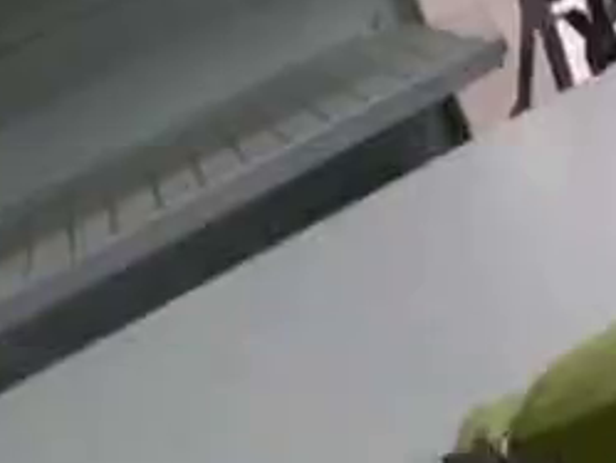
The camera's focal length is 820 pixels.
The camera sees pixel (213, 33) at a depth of 1.3 meters.
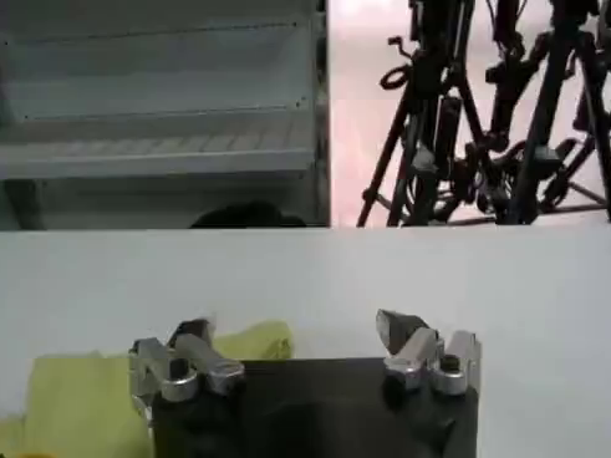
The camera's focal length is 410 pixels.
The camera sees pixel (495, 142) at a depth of 0.9 meters.
